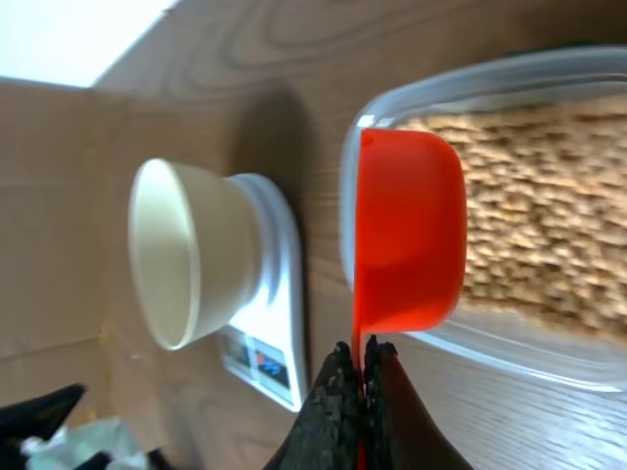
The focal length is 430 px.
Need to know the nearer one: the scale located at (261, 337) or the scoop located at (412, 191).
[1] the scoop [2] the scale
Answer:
1
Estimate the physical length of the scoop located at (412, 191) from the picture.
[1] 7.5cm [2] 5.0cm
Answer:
2
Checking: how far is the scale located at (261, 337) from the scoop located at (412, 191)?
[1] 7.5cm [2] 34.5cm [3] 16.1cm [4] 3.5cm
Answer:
2
